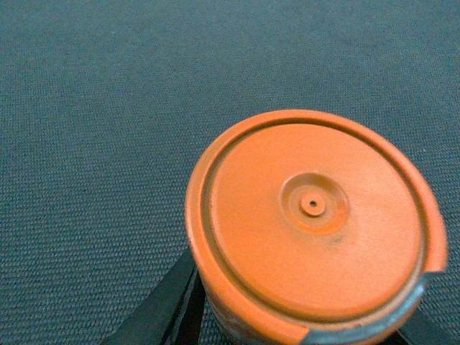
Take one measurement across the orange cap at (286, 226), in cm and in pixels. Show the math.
Physical size ~ 5.3 cm
Opposite edges: (187, 225), (443, 228)
Apparent size = sqrt((443 - 187)**2 + (228 - 225)**2) = 256 px
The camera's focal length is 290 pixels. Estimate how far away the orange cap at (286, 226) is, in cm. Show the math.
Depth = focal length * physical size / apparent size = 290 * 5.3 / 256 = 6.0 cm
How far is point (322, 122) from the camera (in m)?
0.070
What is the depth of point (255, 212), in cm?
6.1
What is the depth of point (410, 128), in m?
0.167
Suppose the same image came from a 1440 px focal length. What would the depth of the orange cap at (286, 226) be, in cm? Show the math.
Depth = focal length * physical size / apparent size = 1440 * 5.3 / 256 = 29.8 cm
